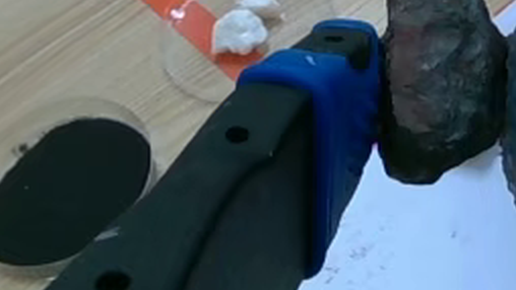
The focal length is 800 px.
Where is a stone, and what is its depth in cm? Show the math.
Pixel: (441, 45)
Edge pixels: (383, 78), (505, 82)
Apparent size = sqrt((505 - 383)^2 + (82 - 78)^2) = 122 px
Physical size: about 2.3 cm
Depth = focal length * physical size / apparent size = 800 * 2.3 / 122 = 15.1 cm
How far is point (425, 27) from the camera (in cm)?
14.7
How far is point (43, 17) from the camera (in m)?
0.45
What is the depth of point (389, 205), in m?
0.34
